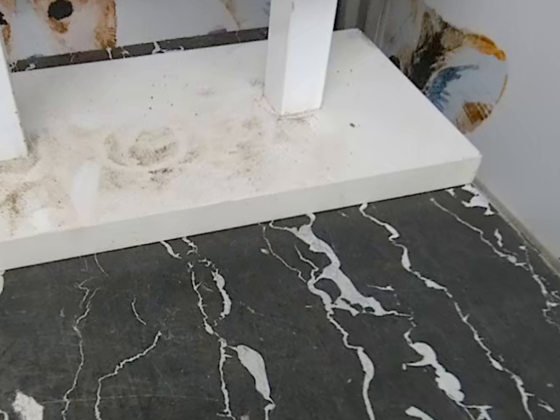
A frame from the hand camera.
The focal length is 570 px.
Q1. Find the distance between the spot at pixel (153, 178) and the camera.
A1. Depth: 281 mm.

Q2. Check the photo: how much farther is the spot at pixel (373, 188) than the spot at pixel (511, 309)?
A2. Around 46 mm, I think.

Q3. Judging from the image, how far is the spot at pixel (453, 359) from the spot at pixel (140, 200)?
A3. It's about 152 mm.

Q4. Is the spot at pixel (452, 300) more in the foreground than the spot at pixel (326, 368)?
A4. no

